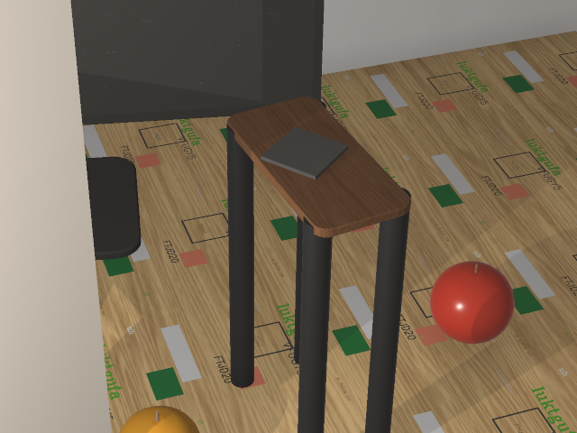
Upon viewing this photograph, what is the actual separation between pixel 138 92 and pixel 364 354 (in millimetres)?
343

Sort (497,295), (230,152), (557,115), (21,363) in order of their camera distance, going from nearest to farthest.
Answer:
(21,363) → (230,152) → (497,295) → (557,115)

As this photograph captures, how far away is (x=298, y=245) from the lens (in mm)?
1142

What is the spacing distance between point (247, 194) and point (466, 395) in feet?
0.952

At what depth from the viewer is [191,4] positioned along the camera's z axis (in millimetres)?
1268

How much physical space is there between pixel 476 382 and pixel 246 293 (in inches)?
9.25

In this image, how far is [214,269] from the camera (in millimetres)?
1330

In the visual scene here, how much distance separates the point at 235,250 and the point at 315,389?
14.1 centimetres

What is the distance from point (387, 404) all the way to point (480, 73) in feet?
2.158

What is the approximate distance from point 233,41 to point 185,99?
80 mm

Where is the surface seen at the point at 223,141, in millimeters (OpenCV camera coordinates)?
(-74, -85, 1511)

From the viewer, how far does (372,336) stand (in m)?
1.050

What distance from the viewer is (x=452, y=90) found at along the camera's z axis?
1.604 metres

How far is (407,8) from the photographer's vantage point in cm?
161.4

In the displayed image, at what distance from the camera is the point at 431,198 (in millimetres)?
1430

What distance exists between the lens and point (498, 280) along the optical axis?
1.218 m

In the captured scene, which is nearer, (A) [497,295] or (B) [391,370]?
(B) [391,370]

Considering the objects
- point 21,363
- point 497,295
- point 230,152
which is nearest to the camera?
point 21,363

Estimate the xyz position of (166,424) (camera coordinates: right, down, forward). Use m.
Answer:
(-0.098, 0.167, 1.073)

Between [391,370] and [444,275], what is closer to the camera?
[391,370]

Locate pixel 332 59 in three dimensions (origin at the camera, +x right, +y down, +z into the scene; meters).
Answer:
(0.053, -0.191, 1.620)

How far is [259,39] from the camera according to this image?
1.301m
